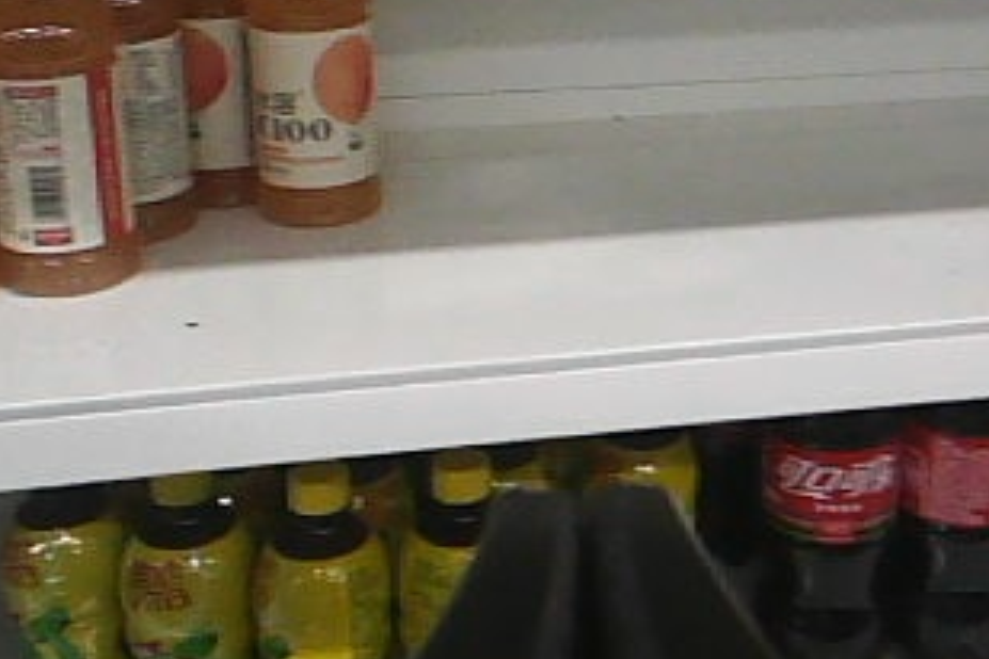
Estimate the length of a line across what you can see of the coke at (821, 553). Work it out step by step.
Real span ≈ 5.9 cm
Edges: (772, 553), (878, 553)
Span in the image = 878 − 772 = 106 px
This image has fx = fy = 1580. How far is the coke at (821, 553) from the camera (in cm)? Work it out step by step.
Depth = focal length × real span ÷ span in the image = 1580 × 5.9 ÷ 106 = 87.9 cm
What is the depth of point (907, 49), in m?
1.018
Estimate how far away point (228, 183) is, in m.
0.839
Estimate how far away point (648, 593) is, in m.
0.098
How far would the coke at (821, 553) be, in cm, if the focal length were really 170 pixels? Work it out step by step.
Depth = focal length × real span ÷ span in the image = 170 × 5.9 ÷ 106 = 9.5 cm
